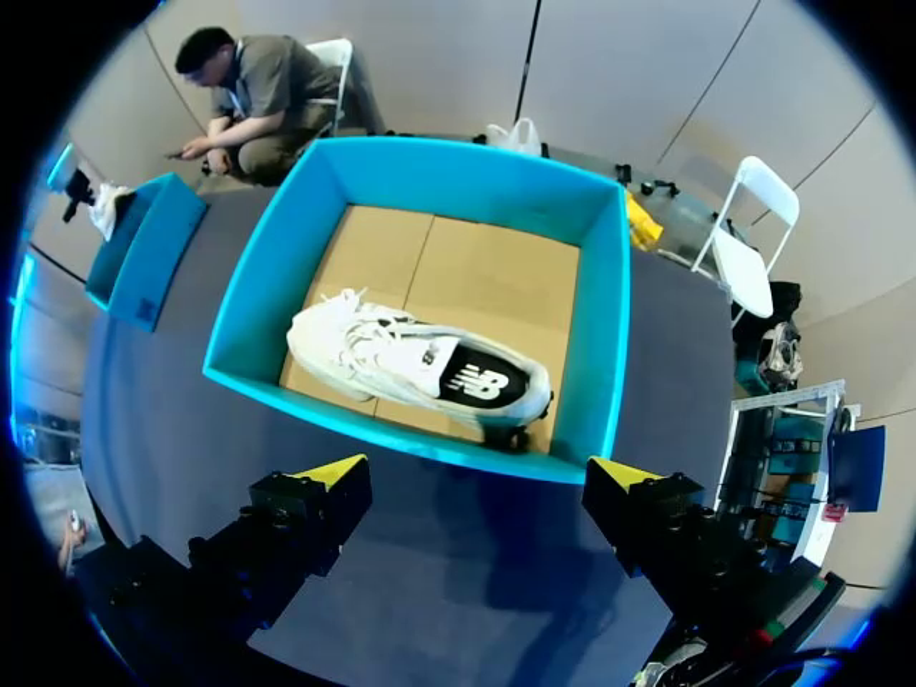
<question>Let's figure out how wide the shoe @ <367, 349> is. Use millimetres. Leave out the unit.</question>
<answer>69</answer>
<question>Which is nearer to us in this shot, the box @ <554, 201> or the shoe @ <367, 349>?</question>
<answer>shoe</answer>
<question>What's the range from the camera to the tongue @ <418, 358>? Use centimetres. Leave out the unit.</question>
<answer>24.3</answer>
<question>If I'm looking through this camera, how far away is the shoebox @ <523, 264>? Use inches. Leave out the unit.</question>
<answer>15.2</answer>
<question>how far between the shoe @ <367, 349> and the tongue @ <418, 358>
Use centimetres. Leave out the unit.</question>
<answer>5.4</answer>
